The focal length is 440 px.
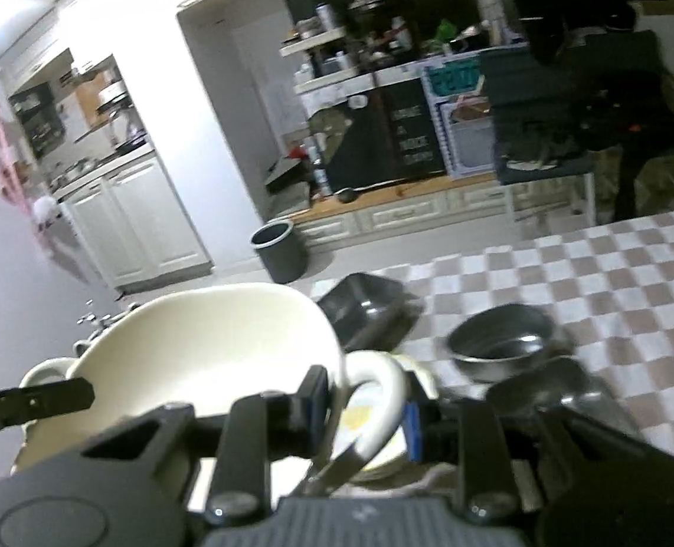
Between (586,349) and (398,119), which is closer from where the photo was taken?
(586,349)

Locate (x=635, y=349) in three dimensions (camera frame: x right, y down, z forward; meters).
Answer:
(0.286, 0.073, 0.349)

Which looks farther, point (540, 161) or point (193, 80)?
point (193, 80)

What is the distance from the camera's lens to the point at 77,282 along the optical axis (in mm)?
1204

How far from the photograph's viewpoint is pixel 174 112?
2048 mm

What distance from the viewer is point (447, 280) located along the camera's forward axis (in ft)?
1.841

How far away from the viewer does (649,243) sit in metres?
0.468

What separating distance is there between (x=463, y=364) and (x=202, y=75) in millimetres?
2044

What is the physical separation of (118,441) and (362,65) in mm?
2099

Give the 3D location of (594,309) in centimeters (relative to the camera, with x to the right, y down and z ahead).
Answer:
(27.8, 3.9, 41.9)

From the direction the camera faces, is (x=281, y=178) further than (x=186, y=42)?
Yes

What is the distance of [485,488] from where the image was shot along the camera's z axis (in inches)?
2.32

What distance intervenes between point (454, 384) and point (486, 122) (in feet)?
5.563

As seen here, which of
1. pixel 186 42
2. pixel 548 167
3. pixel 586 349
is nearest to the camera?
pixel 586 349

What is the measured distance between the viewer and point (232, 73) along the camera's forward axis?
218.6 centimetres

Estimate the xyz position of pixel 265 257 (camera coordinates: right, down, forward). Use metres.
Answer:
(-0.352, -0.080, 2.164)

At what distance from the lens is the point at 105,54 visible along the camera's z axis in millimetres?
1903

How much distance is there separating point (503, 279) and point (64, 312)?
119.5 centimetres

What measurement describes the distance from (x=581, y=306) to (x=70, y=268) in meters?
1.333

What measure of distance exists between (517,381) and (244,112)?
2255 mm

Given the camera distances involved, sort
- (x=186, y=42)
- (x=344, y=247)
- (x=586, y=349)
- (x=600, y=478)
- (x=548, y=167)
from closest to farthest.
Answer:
(x=600, y=478) → (x=586, y=349) → (x=548, y=167) → (x=186, y=42) → (x=344, y=247)

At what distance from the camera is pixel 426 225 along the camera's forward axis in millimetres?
2166

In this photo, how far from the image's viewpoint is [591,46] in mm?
1444
